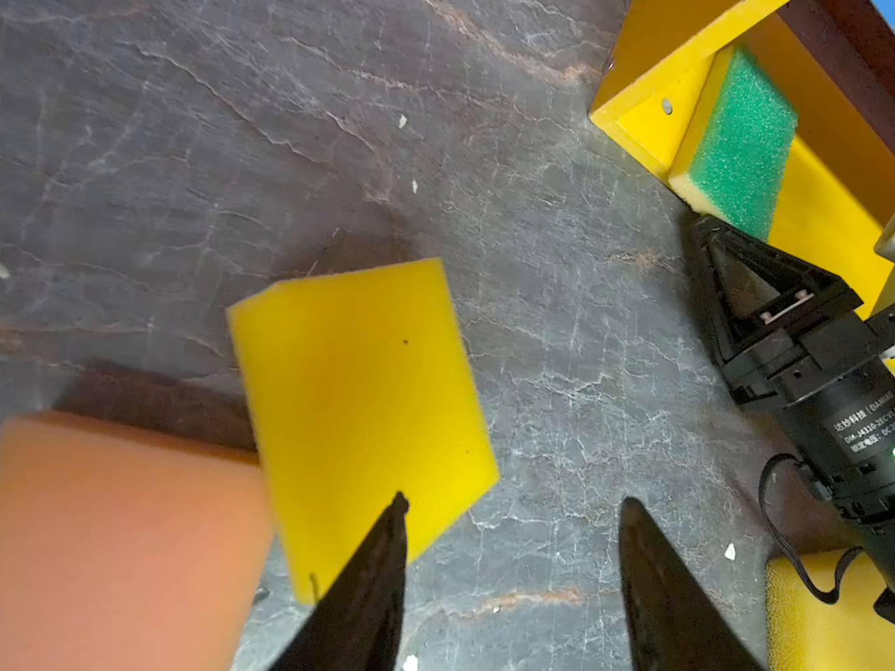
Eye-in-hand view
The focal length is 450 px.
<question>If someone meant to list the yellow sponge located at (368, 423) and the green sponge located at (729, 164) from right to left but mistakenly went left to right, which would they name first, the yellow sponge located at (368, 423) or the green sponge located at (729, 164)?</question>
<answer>the yellow sponge</answer>
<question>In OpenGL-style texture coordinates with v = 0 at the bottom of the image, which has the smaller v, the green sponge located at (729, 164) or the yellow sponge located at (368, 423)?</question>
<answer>the yellow sponge</answer>
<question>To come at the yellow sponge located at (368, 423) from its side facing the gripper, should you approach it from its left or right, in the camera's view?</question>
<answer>right</answer>
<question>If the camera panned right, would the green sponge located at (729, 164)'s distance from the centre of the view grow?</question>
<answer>no</answer>
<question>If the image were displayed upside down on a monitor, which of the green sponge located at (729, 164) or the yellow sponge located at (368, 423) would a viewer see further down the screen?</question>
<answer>the green sponge</answer>
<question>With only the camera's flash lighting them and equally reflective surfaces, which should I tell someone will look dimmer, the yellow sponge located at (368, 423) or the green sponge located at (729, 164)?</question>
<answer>the green sponge</answer>
